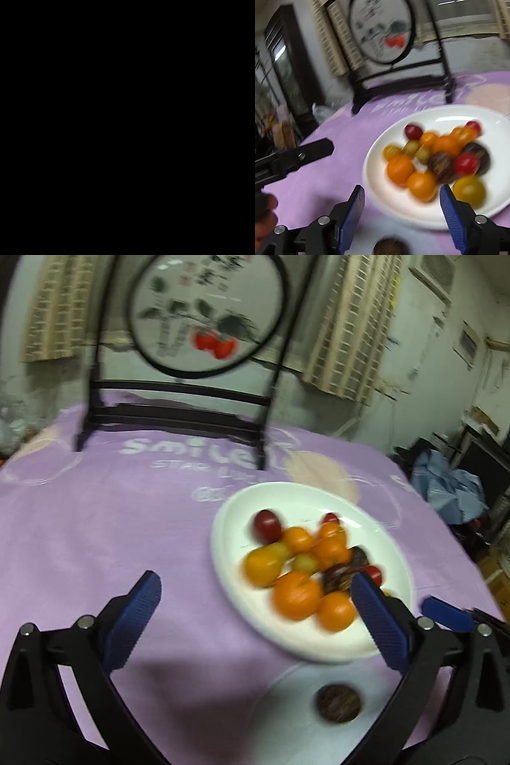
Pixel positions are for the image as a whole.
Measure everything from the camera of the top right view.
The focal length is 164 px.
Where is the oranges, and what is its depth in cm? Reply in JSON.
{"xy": [422, 186], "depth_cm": 19.0}
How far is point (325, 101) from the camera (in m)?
1.53
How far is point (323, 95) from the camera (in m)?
1.51
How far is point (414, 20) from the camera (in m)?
0.32
